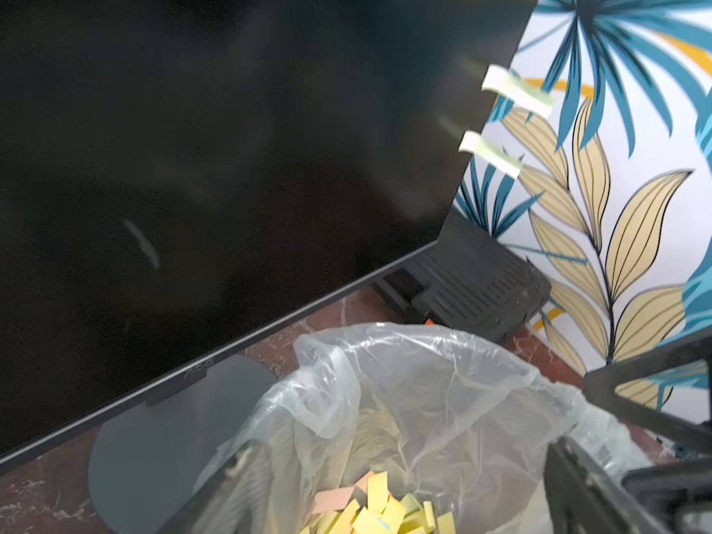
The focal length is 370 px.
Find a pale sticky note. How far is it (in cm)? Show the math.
Pixel: (500, 81)
Opposite edges: (486, 75), (552, 108)
Size in pixels = sqrt((552 - 486)^2 + (108 - 75)^2) = 74 px
Actual size: about 6.9 cm
Depth = focal length * actual size / size in pixels = 370 * 6.9 / 74 = 34.5 cm
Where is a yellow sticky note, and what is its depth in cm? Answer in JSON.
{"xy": [446, 525], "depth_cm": 33.2}
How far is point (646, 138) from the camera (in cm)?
52.6
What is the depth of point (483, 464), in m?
0.298
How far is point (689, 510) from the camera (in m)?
0.102
